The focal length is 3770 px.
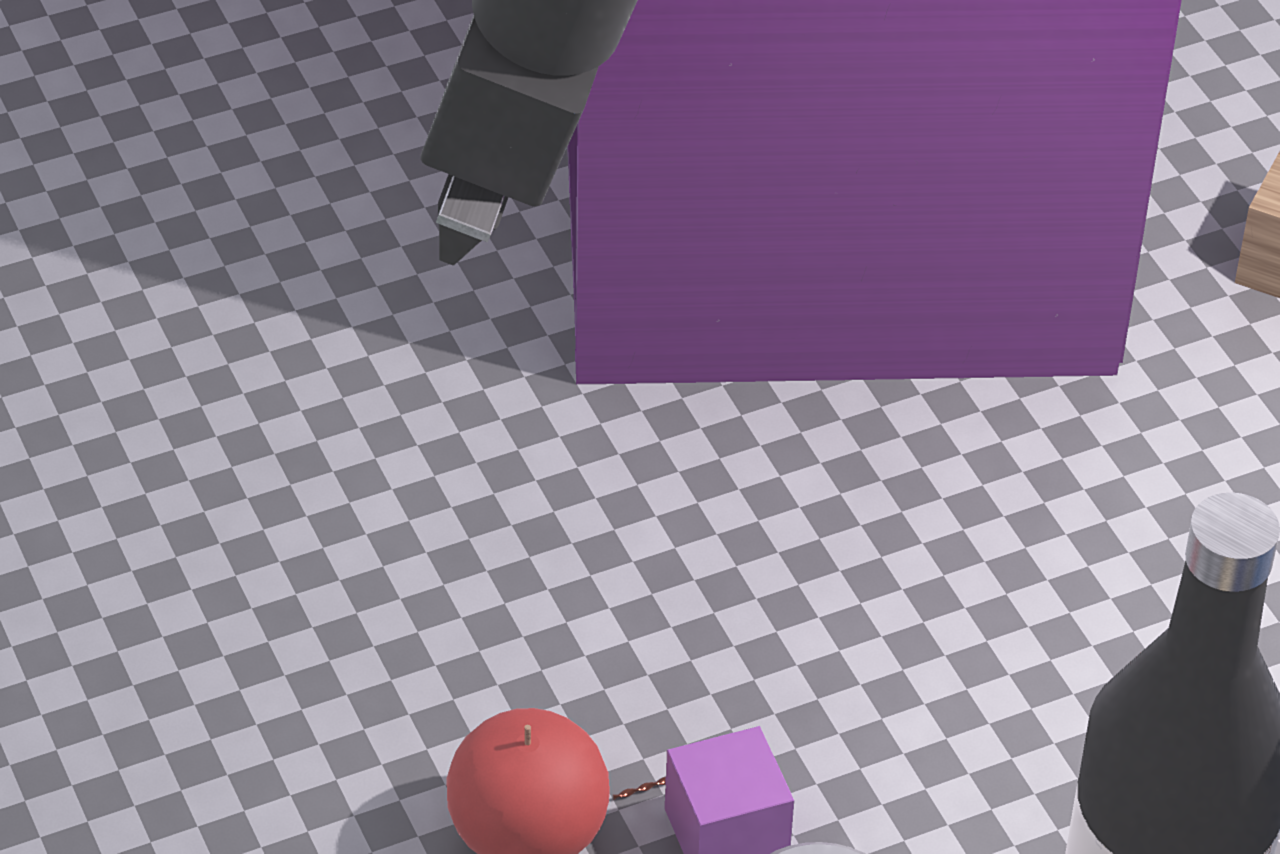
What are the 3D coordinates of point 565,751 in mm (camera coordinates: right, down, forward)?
(-30, 130, 1515)

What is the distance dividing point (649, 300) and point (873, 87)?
0.157 m

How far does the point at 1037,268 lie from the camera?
5.550 ft

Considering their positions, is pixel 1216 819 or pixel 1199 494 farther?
pixel 1199 494

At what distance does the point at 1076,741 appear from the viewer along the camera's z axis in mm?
1598

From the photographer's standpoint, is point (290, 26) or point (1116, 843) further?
point (290, 26)

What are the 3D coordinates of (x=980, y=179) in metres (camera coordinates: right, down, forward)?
(0.149, -0.108, 1.650)

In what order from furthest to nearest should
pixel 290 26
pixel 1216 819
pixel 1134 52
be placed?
1. pixel 290 26
2. pixel 1134 52
3. pixel 1216 819

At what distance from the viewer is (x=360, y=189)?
5.973 feet

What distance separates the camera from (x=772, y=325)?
67.38 inches

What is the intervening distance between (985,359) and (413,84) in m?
0.335

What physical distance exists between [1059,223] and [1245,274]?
14.9 centimetres

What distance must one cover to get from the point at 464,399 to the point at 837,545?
0.189 m

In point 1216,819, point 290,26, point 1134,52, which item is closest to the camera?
point 1216,819

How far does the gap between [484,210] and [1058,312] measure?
388 mm

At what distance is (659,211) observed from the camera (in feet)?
5.433

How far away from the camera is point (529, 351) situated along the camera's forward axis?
174.9cm

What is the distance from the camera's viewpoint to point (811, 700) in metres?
1.611

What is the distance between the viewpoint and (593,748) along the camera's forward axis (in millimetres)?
1528

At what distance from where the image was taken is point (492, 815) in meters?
1.507

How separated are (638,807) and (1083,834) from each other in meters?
0.245

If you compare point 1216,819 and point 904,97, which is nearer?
point 1216,819

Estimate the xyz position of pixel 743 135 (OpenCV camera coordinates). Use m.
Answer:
(0.045, -0.126, 1.625)
